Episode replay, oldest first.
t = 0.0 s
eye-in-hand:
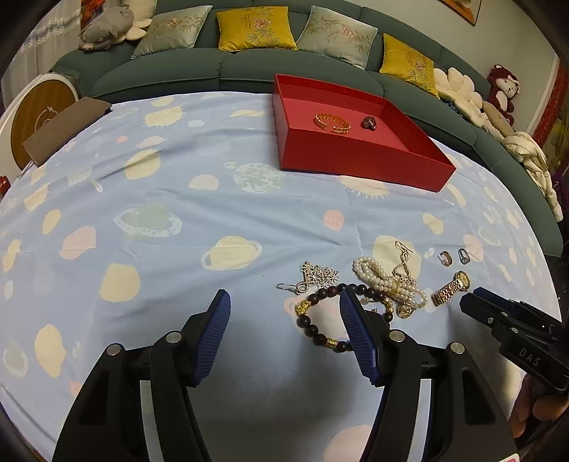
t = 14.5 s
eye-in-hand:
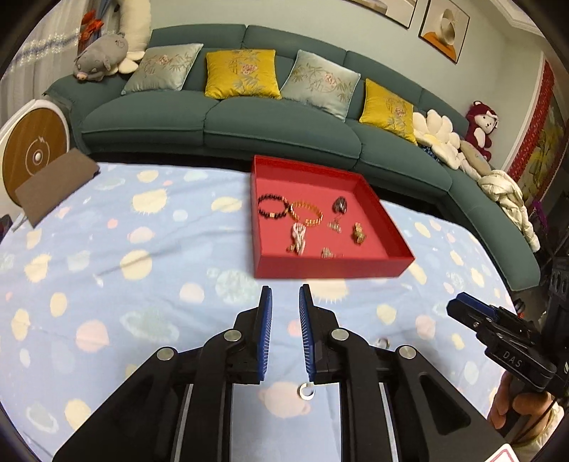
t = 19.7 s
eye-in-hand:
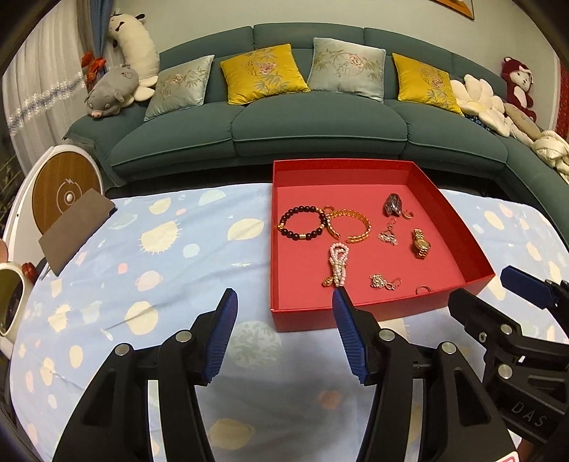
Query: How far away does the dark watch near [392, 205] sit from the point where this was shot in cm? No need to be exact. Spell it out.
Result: twenty-nine centimetres
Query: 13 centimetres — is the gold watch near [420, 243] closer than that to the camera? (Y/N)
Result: N
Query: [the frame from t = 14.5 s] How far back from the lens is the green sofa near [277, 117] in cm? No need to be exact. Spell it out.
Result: eighty-six centimetres
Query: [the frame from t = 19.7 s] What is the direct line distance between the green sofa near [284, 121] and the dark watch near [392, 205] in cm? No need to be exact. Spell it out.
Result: sixty-two centimetres
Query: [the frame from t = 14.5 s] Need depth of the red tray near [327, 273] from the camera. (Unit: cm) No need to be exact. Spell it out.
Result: twenty-eight centimetres
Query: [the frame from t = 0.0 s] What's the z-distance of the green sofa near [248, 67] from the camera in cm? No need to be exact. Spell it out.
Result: sixty-seven centimetres
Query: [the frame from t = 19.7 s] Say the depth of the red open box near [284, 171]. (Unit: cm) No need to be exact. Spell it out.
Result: thirty-three centimetres
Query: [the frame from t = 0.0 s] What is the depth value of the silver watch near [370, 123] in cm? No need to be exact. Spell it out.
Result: thirty-three centimetres
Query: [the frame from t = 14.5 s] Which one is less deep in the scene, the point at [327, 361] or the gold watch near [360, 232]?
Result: the point at [327, 361]
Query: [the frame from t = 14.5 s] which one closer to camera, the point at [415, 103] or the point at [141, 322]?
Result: the point at [141, 322]
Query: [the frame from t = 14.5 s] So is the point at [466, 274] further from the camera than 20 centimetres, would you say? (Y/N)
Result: Y
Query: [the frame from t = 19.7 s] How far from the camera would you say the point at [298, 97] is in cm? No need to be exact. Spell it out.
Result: eighty-seven centimetres
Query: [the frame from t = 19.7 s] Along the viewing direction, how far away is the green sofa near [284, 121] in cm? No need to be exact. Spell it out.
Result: seventy-five centimetres
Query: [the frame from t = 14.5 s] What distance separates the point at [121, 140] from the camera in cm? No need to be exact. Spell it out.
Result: seventy-three centimetres
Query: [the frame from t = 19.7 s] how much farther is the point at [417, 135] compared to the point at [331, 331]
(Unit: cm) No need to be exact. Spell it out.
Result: fifty-two centimetres
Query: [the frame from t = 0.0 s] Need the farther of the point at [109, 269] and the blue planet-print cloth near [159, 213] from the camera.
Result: the blue planet-print cloth near [159, 213]
